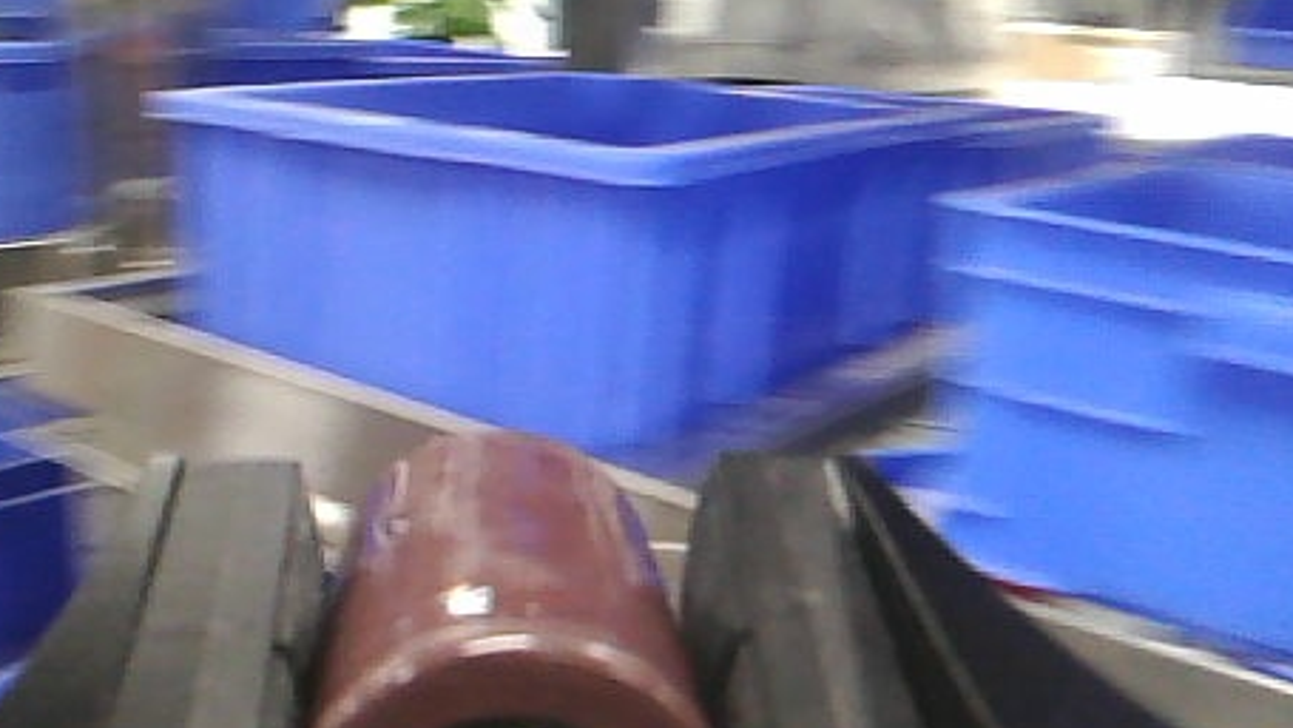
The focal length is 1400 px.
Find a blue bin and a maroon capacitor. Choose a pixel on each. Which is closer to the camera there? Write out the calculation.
Blue bin: at (595, 263), depth ≈ 69.0 cm
Maroon capacitor: at (498, 604), depth ≈ 9.7 cm
Compare the depths: 9.7 < 69.0
Closer: maroon capacitor
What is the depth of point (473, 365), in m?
0.736
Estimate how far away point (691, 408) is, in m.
0.730
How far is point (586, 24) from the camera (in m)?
1.457
